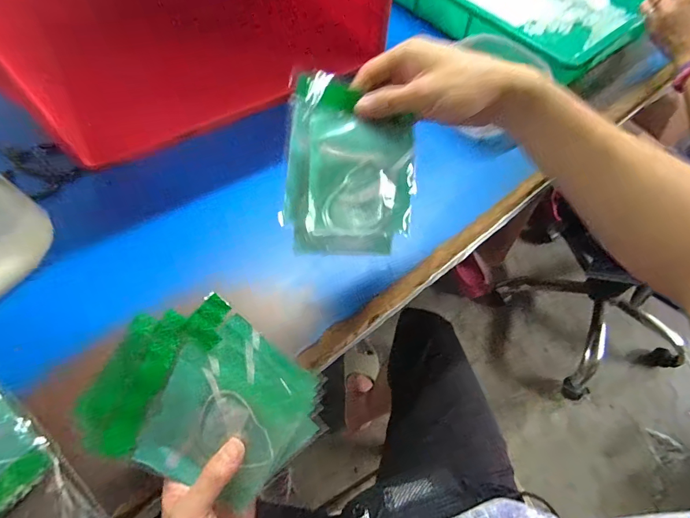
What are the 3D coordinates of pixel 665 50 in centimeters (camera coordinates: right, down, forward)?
(53.4, -34.8, 60.1)

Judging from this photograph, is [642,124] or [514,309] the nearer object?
[642,124]

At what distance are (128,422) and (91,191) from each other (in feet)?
1.280

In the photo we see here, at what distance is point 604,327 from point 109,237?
127.1 cm

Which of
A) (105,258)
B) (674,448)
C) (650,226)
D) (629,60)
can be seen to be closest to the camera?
(650,226)

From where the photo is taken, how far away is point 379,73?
0.325m

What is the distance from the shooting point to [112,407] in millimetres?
289

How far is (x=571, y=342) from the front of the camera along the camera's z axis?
1.132m

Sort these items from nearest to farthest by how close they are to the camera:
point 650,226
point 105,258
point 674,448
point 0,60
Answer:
point 650,226
point 0,60
point 105,258
point 674,448

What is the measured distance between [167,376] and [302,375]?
114 mm

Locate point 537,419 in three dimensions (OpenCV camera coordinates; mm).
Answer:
(541, 450, 1013)

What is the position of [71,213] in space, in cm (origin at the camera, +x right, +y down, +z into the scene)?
(-38.1, -6.3, 50.2)

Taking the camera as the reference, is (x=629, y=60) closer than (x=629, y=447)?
Yes

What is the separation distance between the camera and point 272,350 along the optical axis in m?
0.327

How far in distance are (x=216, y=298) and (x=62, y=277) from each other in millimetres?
307

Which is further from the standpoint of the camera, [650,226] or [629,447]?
[629,447]

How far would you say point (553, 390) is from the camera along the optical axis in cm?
109.0

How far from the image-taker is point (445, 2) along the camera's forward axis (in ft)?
2.224

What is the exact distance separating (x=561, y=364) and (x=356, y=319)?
37.83 inches

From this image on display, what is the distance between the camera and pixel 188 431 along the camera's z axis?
0.297 metres

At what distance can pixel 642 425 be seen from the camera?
3.387 feet

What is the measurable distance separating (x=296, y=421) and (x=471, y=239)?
0.349 metres

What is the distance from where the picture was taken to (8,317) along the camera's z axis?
41.9cm
